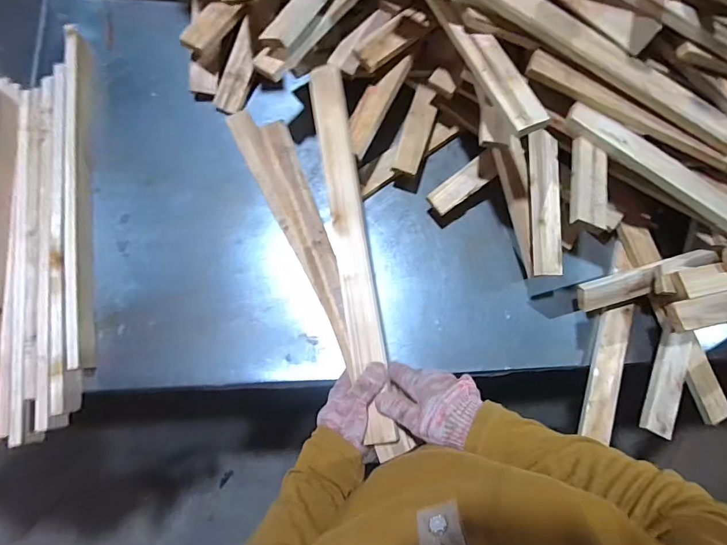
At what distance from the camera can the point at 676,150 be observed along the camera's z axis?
51.1cm

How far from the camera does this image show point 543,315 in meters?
0.622

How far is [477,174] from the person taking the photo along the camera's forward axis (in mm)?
624

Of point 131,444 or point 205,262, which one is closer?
point 205,262

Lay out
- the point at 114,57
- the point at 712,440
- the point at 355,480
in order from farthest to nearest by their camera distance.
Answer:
the point at 712,440 > the point at 114,57 > the point at 355,480

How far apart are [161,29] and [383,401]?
708mm

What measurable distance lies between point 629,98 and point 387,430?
1.623 ft

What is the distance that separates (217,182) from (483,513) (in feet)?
1.894

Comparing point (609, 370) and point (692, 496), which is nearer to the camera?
point (692, 496)

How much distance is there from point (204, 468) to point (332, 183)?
1.118 metres

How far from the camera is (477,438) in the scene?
407 millimetres

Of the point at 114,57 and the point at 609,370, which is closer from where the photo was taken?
the point at 609,370

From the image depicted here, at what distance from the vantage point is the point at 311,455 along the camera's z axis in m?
0.451

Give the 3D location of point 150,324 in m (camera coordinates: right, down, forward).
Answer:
(-0.305, 0.077, 0.639)

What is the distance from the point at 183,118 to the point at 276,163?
18.3 centimetres

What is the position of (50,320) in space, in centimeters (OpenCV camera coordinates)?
(-40.6, 6.4, 59.2)

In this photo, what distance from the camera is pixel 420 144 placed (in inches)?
24.69

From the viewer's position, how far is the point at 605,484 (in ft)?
1.161

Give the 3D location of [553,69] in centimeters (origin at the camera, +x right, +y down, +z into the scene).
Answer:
(23.4, -24.6, 50.3)

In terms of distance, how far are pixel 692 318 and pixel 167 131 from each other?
0.799 m

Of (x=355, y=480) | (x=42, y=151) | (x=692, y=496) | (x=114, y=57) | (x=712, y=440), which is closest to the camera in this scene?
(x=692, y=496)

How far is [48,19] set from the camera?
2.370 feet

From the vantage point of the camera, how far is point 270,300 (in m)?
0.641
